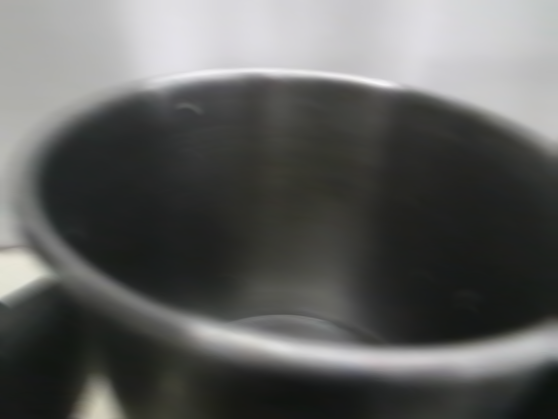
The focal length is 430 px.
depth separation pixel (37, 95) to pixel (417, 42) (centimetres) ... 4.3
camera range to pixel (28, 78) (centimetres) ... 21.6
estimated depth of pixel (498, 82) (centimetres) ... 29.4
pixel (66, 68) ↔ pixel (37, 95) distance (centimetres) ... 2.1
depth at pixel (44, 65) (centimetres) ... 21.5
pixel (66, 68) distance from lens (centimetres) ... 21.9
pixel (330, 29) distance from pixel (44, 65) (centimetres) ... 15.2
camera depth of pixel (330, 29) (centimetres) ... 24.6
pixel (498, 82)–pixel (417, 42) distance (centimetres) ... 7.3
